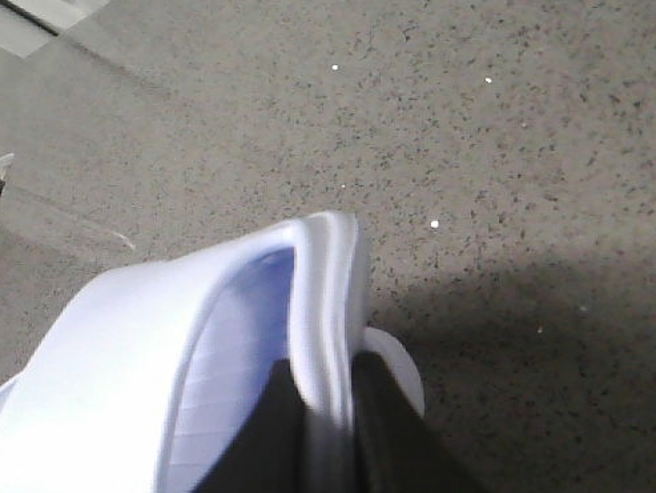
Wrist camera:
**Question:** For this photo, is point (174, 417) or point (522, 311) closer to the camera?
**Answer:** Point (174, 417).

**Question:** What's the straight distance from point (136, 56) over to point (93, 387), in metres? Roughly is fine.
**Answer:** 0.57 m.

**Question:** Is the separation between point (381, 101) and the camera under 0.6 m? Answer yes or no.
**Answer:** Yes.

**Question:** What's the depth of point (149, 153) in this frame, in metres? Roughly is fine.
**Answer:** 0.56 m.

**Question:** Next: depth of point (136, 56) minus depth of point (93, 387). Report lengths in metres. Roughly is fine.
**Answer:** 0.51 m.

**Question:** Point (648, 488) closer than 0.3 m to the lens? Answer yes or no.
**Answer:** Yes.

